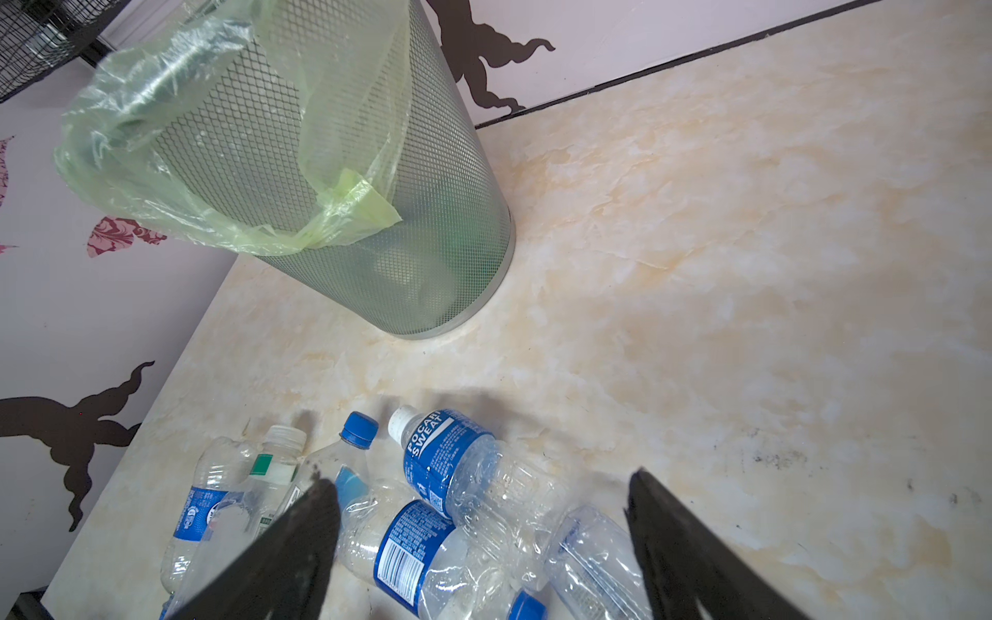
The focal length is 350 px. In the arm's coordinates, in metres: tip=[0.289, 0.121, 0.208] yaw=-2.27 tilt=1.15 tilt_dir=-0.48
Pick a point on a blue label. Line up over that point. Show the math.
Blue label: at (418, 530)
Where the gripper would land: (595, 532)
Offset right in the picture ≈ -0.119 m
Offset up in the picture ≈ 0.005 m
Picture right, in the arm's axes = (cos(yaw), sin(yaw)) = (cos(-2.27), sin(-2.27)) = (-0.644, -0.765)
Picture up, in the arm's axes = (-sin(yaw), cos(yaw)) = (0.765, -0.644)
Move = offset right × picture right + offset up × picture up = -0.119 × (-0.644, -0.765) + 0.005 × (0.765, -0.644) = (0.080, 0.088) m
Goal = tip + move = (0.289, 0.121) + (0.080, 0.088) = (0.369, 0.209) m
Distance to move = √(0.080² + 0.088²) = 0.119 m
Already lined up (within 0.02 m)? 0.119 ≥ 0.02, so no
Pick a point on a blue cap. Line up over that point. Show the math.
Blue cap: at (359, 431)
Where the gripper would land: (595, 532)
Offset right in the picture ≈ -0.198 m
Offset up in the picture ≈ 0.082 m
Picture right, in the arm's axes = (cos(yaw), sin(yaw)) = (cos(-2.27), sin(-2.27)) = (-0.644, -0.765)
Picture up, in the arm's axes = (-sin(yaw), cos(yaw)) = (0.765, -0.644)
Move = offset right × picture right + offset up × picture up = -0.198 × (-0.644, -0.765) + 0.082 × (0.765, -0.644) = (0.190, 0.099) m
Goal = tip + move = (0.289, 0.121) + (0.190, 0.099) = (0.479, 0.220) m
Distance to move = √(0.190² + 0.099²) = 0.214 m
Already lined up (within 0.02 m)? 0.214 ≥ 0.02, so no
